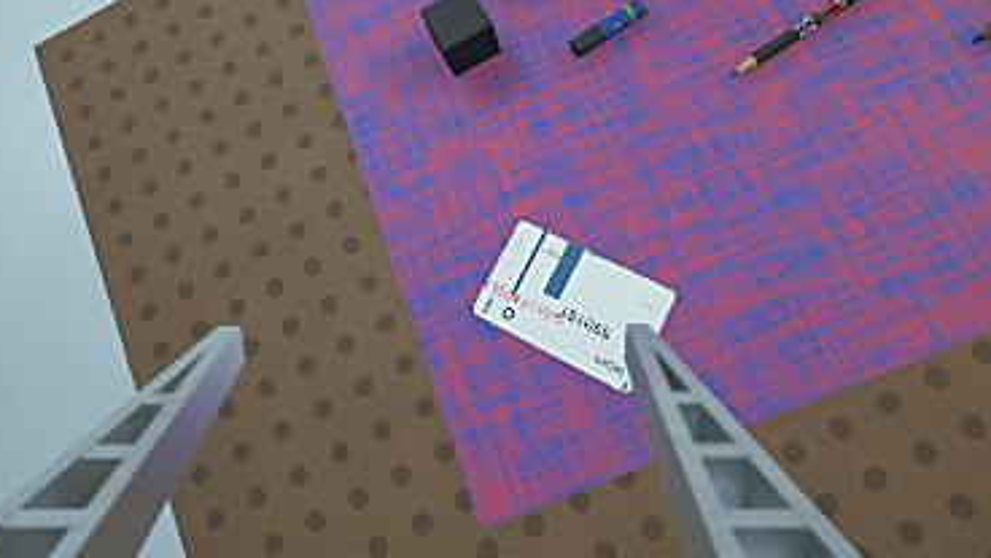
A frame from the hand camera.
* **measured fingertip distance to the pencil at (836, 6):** 339mm
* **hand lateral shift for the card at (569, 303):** 50mm right
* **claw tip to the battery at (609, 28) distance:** 303mm
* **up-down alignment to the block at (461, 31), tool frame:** 21mm up
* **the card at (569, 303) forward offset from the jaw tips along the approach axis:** 213mm
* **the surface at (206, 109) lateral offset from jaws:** 161mm left
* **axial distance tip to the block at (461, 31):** 284mm
